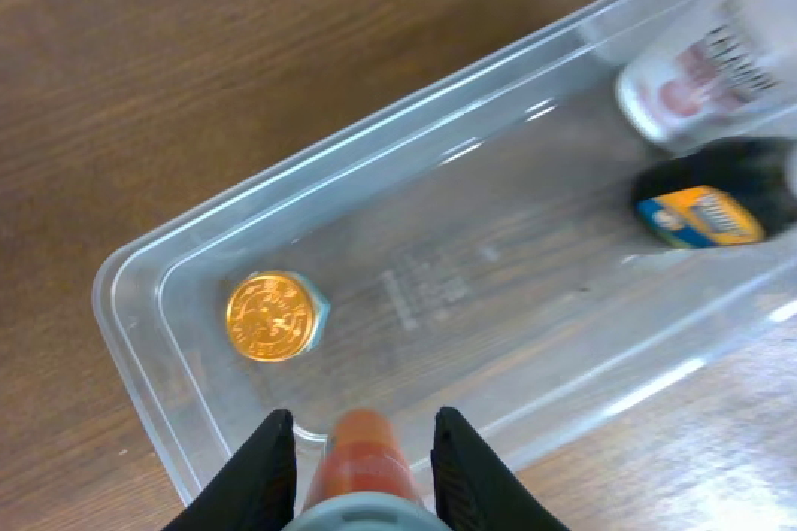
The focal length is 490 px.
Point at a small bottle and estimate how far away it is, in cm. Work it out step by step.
Pixel: (721, 196)
Endpoints: (737, 139), (746, 242)
Size in pixels = sqrt((746 - 737)^2 + (242 - 139)^2) = 103 px
Actual size ≈ 4.6 cm
Depth = focal length * actual size / size in pixels = 490 * 4.6 / 103 = 21.9 cm
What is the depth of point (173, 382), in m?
0.186
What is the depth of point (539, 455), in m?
0.264
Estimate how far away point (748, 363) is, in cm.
26.8
